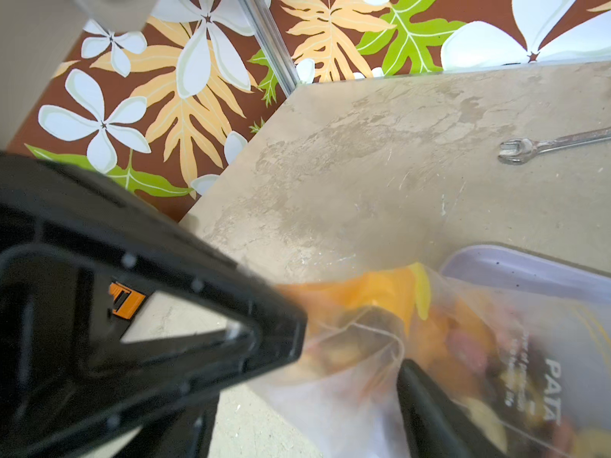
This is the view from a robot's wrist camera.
The point at [155, 179] is at a depth of 51.6 cm.
From the lens, the point at [128, 367] is about 7.0 cm away.
The estimated depth of the point at [462, 433] from the camera is 6.3 cm.
From the viewpoint of this photo, the point at [424, 399] is 7.5 cm away.
The estimated distance from the point at [437, 227] to the point at [462, 433] is 21.6 cm.
